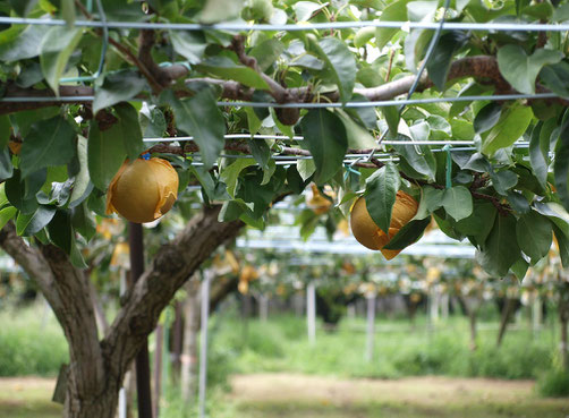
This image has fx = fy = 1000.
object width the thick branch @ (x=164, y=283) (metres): 0.12
